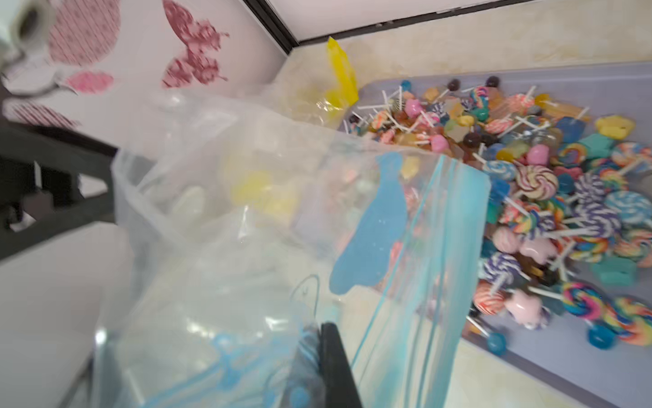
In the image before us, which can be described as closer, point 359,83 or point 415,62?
point 415,62

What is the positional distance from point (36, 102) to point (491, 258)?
688 millimetres

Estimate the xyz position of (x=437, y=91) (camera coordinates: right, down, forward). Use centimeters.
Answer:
(15.3, -14.6, 40.9)

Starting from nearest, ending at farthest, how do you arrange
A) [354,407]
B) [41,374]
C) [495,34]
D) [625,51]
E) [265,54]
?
1. [354,407]
2. [625,51]
3. [495,34]
4. [41,374]
5. [265,54]

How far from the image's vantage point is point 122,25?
533 millimetres

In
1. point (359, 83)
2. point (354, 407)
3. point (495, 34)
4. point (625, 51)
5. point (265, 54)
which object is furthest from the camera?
point (265, 54)

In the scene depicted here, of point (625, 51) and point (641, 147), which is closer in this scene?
point (641, 147)

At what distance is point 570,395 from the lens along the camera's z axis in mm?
223

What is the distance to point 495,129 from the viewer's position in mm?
320

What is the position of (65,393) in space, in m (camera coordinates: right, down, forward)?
(-0.502, 0.337, 0.615)

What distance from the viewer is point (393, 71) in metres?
0.487

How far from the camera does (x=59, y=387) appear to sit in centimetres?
60.6

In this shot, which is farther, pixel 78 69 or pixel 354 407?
pixel 78 69

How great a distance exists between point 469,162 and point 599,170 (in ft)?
0.323

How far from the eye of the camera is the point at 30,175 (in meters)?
0.145

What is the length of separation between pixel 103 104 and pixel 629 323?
0.742m

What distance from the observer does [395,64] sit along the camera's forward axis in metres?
0.490

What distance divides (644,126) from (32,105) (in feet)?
2.610

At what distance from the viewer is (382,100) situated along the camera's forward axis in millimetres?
462

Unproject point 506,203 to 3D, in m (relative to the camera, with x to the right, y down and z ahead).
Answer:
(0.152, -0.001, 0.260)

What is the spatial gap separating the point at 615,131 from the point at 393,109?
24.0 cm

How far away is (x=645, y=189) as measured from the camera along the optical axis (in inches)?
9.56

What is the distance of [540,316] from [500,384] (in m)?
0.058
